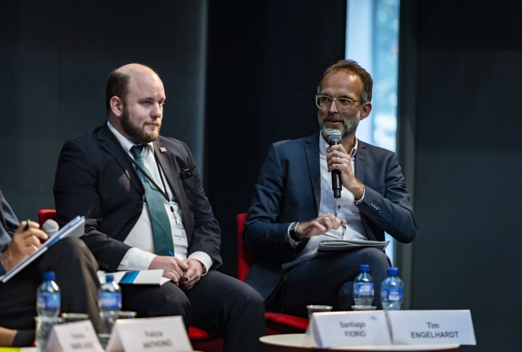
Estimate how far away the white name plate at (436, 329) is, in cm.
555.9
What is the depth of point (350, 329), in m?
5.30
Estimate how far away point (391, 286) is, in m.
6.27
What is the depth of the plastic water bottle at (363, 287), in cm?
658.6
